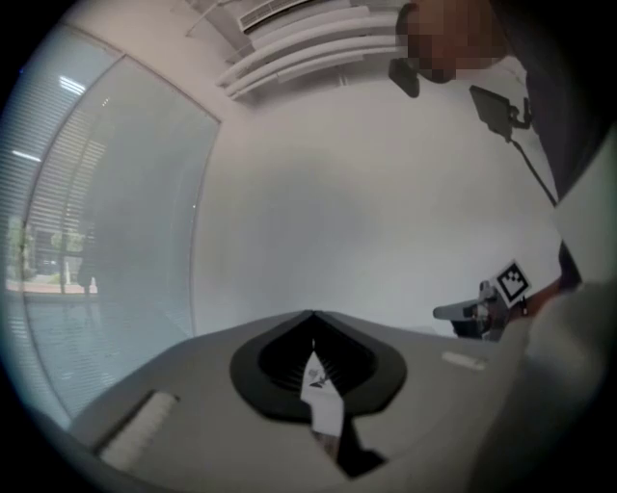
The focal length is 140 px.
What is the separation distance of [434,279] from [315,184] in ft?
2.752

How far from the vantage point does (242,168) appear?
103.2 centimetres

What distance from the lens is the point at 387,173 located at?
0.702m

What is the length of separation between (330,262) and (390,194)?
49.5 cm

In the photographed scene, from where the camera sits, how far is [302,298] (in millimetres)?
812

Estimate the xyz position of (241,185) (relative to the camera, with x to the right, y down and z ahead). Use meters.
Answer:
(-0.518, -0.456, 1.013)

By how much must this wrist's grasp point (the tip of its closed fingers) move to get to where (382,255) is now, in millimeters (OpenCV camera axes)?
(365, 3, 585)

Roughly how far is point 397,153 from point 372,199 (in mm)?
338

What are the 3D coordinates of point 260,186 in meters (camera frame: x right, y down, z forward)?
(-0.340, -0.412, 0.956)

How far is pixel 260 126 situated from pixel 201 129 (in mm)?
516

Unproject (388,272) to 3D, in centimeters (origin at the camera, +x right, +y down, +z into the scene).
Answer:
(40.6, 14.5, 67.9)

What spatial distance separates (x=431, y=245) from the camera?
610 mm

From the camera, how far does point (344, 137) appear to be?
31.19 inches

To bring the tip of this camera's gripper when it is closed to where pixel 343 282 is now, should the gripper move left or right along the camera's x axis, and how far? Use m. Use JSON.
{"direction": "right", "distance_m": 0.176}

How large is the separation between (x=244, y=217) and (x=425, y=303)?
1228 millimetres

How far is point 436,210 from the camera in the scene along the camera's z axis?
0.605 m

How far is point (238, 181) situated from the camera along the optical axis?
1025 millimetres

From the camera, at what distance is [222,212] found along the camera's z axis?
0.990m

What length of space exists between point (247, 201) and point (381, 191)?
87.5 cm

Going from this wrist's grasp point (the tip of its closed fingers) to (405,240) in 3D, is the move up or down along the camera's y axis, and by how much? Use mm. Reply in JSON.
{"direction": "up", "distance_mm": 76}

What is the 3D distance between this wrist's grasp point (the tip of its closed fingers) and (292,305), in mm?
787

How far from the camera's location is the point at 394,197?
68.5cm
